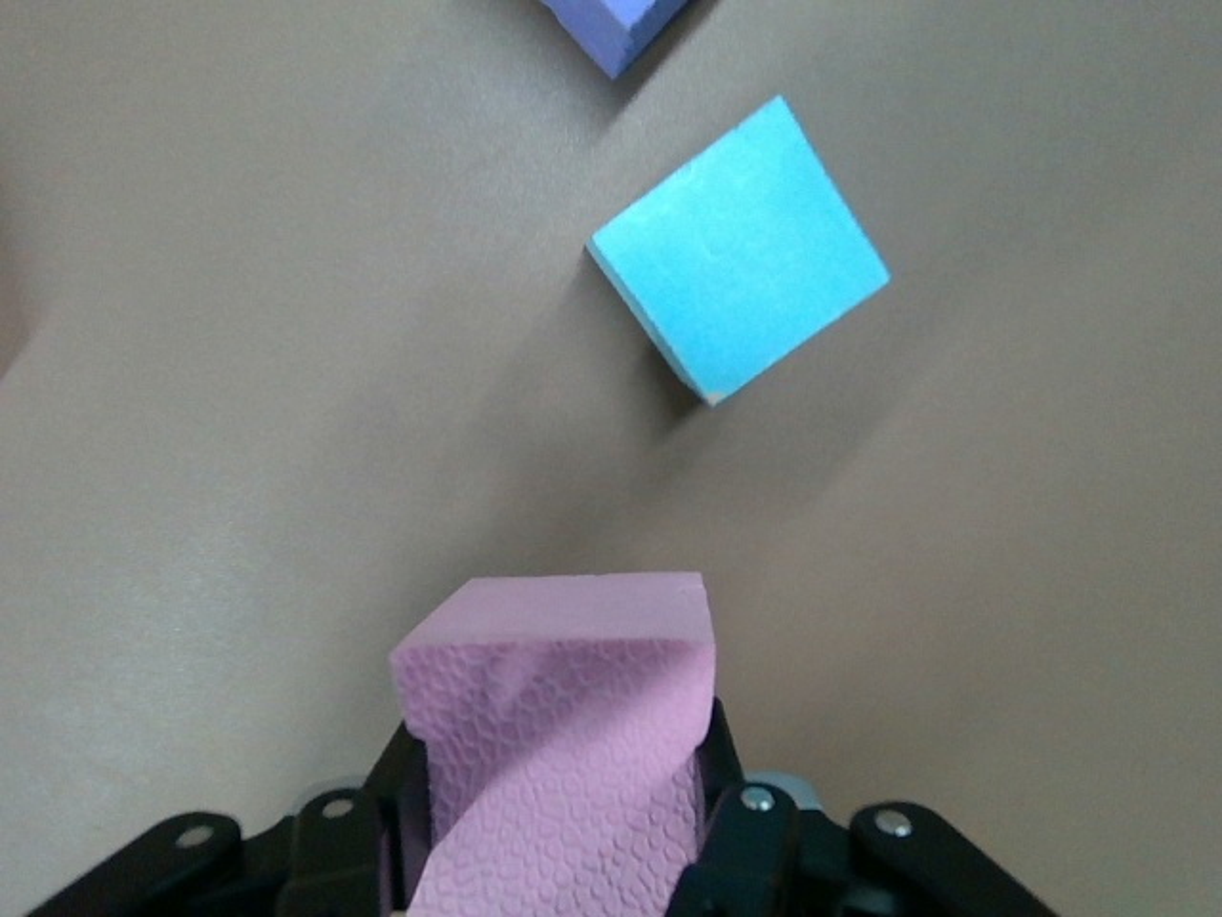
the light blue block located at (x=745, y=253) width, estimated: 2.5 inches
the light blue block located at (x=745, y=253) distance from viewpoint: 7.9 inches
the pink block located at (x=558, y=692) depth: 5.3 inches
